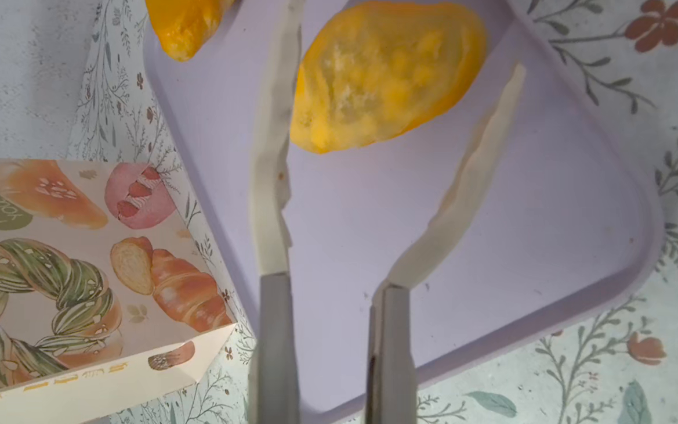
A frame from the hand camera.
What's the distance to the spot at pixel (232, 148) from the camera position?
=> The camera is 333mm from the spot at pixel (232, 148).
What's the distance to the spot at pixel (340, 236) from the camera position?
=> The camera is 257mm from the spot at pixel (340, 236).
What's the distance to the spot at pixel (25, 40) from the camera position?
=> The camera is 548mm from the spot at pixel (25, 40).
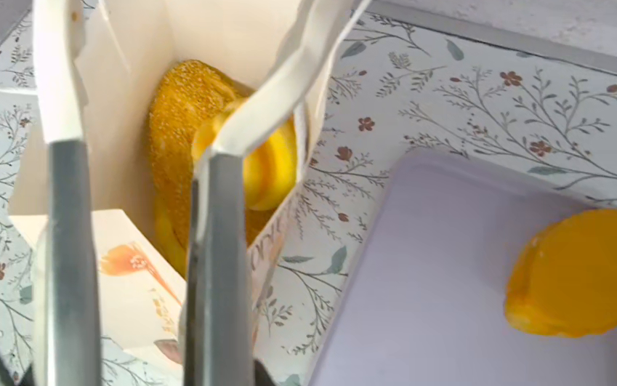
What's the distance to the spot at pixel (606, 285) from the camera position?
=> The camera is 432mm from the spot at pixel (606, 285).
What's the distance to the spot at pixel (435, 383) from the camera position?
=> The camera is 445mm from the spot at pixel (435, 383).
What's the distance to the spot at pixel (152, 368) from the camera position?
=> The camera is 438mm from the spot at pixel (152, 368).
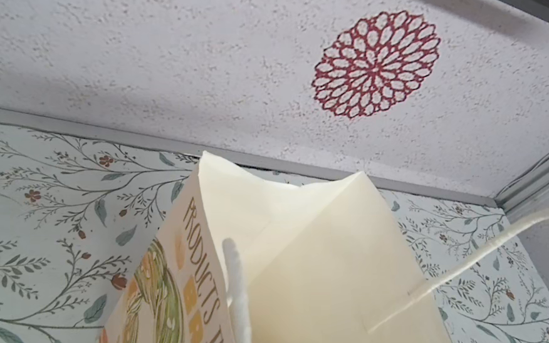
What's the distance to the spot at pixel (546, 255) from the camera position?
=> The camera is 844mm from the spot at pixel (546, 255).
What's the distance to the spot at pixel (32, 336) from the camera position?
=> The camera is 357mm from the spot at pixel (32, 336).
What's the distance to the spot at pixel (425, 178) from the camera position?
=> The camera is 815mm from the spot at pixel (425, 178).
